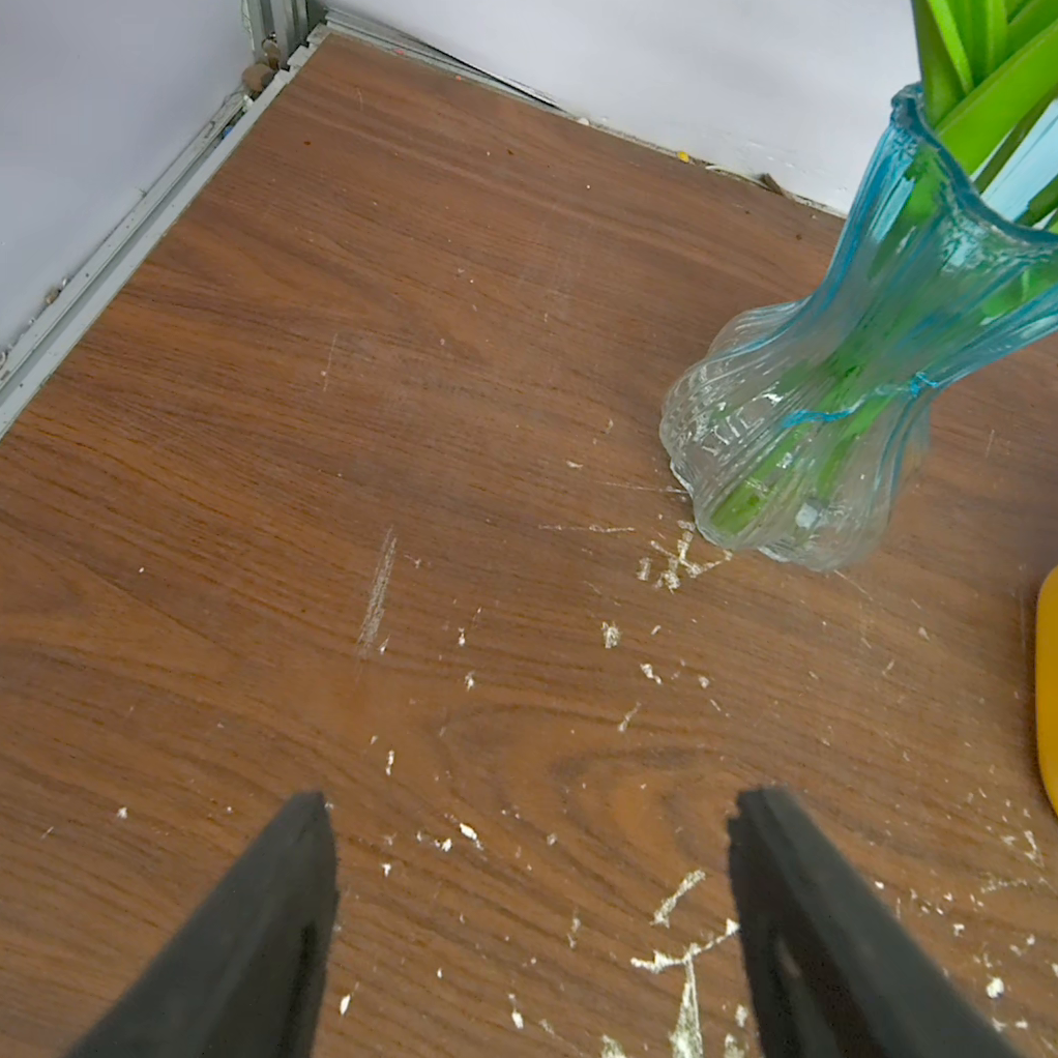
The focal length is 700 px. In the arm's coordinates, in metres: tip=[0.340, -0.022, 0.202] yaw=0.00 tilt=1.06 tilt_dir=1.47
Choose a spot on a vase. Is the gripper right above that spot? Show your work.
Vase: at (798, 433)
Spot straight below the gripper: (430, 883)
Offset right in the image ≈ 0.130 m
Offset up in the image ≈ 0.142 m
Image right, in the arm's axes = (cos(yaw), sin(yaw)) = (cos(0.00), sin(0.00)) = (1.000, 0.000)
Image up, in the arm's axes = (-sin(yaw), cos(yaw)) = (0.000, 1.000)
Move = offset right × image right + offset up × image up = 0.130 × (1.000, 0.000) + 0.142 × (0.000, 1.000) = (0.130, 0.142) m
New position = tip + move = (0.340, -0.022) + (0.130, 0.142) = (0.470, 0.120) m
Distance to move = √(0.130² + 0.142²) = 0.193 m
Lined up (within 0.02 m)? 0.193 ≥ 0.02, so no
